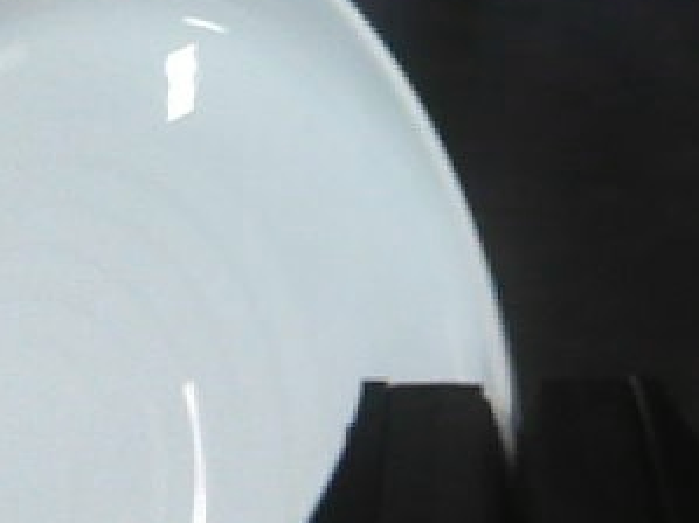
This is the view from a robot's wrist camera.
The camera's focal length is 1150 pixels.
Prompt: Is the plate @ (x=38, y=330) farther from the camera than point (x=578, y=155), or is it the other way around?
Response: Probably point (x=578, y=155).

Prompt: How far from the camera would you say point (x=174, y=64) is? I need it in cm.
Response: That's 16.5 cm.

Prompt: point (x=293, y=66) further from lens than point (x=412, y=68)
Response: No.

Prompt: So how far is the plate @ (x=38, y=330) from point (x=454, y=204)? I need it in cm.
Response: It comes to 6.6 cm.

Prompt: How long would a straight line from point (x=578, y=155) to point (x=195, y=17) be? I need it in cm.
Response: My estimate is 17.7 cm.

